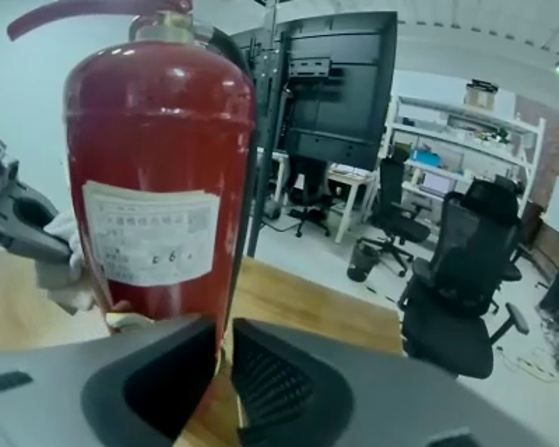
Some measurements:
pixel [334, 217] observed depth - 276 cm
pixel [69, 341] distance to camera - 22 cm
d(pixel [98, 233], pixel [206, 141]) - 7 cm
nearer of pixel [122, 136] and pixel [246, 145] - pixel [122, 136]
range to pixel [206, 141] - 9 cm
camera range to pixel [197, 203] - 10 cm
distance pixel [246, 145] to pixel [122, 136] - 7 cm
